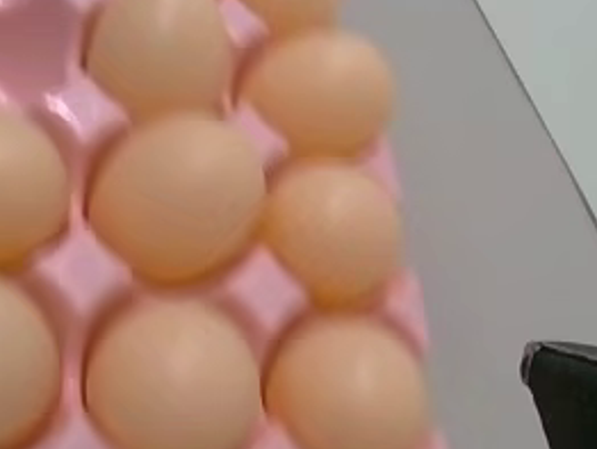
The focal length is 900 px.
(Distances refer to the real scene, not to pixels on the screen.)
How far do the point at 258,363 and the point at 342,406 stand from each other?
2.3 centimetres

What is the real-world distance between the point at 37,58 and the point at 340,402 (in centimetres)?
12.9

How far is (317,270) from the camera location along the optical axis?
22.7cm

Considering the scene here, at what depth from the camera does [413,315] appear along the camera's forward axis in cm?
24.1

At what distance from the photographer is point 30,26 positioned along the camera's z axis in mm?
252

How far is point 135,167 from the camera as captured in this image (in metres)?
0.218

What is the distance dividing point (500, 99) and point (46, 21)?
0.615 ft

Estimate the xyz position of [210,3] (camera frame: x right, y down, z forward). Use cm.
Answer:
(-2.5, -6.2, 26.1)

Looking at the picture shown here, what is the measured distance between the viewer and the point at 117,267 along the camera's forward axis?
210 mm

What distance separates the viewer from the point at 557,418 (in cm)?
9.9

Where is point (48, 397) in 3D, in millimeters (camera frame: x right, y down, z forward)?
(-52, 36, 182)

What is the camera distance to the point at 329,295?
0.750 ft

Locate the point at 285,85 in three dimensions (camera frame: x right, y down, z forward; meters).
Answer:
(-0.004, -0.039, 0.260)

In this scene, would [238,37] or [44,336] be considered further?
[238,37]

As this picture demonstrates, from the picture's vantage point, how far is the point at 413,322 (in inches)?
9.38

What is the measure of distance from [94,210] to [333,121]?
77 millimetres

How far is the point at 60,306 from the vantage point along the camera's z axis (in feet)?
0.651

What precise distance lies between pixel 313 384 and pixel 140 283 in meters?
0.047

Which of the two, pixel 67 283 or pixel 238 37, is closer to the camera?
pixel 67 283

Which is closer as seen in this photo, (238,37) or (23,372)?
(23,372)

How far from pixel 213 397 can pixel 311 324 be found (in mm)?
42
